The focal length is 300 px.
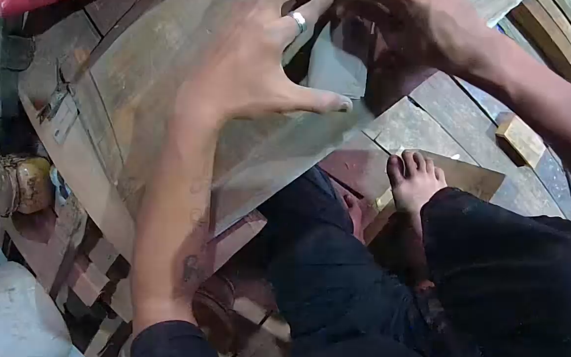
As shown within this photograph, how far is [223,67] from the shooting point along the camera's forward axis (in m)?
0.226

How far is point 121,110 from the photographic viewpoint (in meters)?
0.308

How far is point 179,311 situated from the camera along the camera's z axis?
0.960ft

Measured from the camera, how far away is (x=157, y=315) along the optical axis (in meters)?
0.290

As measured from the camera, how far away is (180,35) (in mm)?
282

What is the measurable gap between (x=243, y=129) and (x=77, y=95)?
9.48 inches

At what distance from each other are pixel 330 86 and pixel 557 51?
43.37 inches

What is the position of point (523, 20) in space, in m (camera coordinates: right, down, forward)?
(0.853, -0.546, 0.724)

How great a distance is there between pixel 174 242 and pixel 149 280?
6.0 centimetres

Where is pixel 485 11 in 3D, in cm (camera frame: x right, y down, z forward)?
(22.6, -18.5, 24.8)

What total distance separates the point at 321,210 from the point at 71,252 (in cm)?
46.9

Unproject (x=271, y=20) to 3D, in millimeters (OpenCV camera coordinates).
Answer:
(-13, -128, 222)

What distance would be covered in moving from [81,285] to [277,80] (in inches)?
23.42

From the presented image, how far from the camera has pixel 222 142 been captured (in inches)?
11.62

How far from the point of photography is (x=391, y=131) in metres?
0.953

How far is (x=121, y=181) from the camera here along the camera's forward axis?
0.330 meters

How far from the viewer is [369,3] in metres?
0.196
